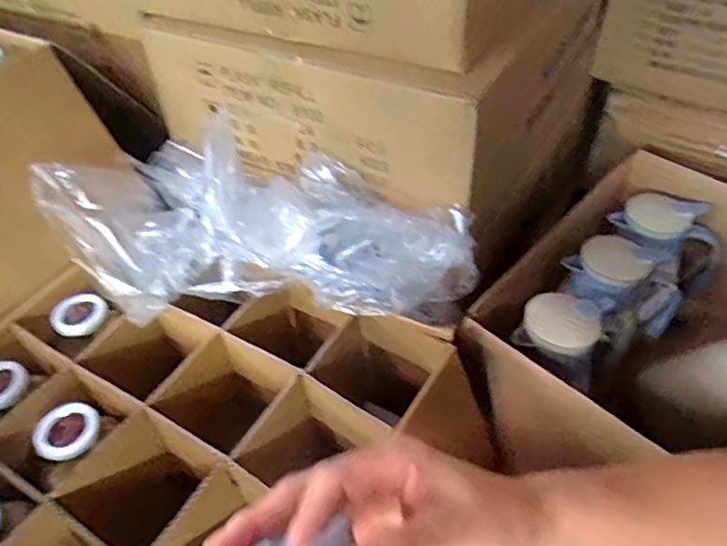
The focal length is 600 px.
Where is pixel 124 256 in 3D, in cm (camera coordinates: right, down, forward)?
(-25.9, -1.8, 64.8)

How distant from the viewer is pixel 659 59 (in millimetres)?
956

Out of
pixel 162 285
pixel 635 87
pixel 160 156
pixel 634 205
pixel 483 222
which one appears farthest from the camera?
pixel 483 222

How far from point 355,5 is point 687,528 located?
20.57 inches

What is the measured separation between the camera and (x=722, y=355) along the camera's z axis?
2.512 ft

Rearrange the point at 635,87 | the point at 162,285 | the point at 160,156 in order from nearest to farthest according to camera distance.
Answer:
the point at 162,285, the point at 160,156, the point at 635,87

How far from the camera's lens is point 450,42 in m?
0.575

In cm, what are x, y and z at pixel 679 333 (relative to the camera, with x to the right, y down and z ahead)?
(50.4, 9.7, 95.4)

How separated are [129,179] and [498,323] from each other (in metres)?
0.515

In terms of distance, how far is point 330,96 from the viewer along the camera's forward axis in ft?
2.122

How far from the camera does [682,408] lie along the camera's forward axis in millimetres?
808

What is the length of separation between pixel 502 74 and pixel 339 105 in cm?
54.4

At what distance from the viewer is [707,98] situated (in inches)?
37.52

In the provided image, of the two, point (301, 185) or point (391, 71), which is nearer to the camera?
point (391, 71)

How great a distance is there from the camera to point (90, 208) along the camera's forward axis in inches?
25.32

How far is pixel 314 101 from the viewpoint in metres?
0.663

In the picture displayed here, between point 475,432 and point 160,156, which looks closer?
point 475,432

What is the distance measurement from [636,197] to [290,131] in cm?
54.0

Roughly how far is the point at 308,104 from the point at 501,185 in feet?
2.297

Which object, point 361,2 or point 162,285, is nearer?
point 361,2

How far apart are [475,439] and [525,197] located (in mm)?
743

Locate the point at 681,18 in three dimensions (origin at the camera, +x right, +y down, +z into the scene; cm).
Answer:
(47.4, -37.9, 89.1)

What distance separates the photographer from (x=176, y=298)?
2.199 feet
